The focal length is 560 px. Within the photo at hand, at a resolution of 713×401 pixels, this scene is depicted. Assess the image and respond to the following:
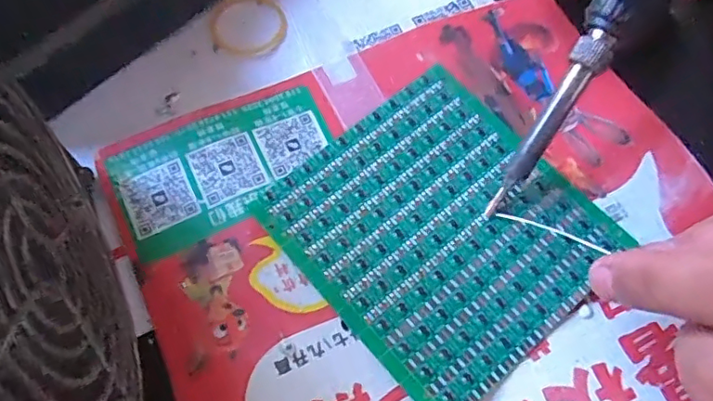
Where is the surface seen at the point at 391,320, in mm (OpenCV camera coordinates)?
(11, 40, 183)

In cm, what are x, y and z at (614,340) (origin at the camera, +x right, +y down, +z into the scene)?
(8.5, 4.6, 18.4)

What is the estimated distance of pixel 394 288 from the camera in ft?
0.616

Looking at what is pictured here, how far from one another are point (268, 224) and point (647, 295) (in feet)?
0.390

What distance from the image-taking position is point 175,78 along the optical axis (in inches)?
8.89

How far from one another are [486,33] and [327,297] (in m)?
0.130

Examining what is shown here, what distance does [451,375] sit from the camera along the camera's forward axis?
17.6cm

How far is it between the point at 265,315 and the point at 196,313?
0.024m

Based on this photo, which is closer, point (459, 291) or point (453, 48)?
point (459, 291)

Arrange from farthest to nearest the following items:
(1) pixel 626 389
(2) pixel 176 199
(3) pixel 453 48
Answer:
(3) pixel 453 48 > (2) pixel 176 199 > (1) pixel 626 389

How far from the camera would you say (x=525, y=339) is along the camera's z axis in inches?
7.14

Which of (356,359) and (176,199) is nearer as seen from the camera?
(356,359)

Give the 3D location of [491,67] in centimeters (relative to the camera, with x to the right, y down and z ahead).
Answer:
(5.4, -5.4, 22.8)

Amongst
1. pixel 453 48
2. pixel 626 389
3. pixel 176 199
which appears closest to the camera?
pixel 626 389

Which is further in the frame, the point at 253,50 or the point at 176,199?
the point at 253,50

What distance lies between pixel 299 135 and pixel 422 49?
63mm

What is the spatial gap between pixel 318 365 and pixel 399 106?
0.331 feet

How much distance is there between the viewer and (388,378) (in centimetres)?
17.7

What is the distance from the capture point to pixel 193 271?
0.630 feet

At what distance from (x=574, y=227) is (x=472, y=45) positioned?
0.086m

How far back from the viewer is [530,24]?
0.781 ft

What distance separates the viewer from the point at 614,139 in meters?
0.213

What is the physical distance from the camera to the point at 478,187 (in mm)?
204
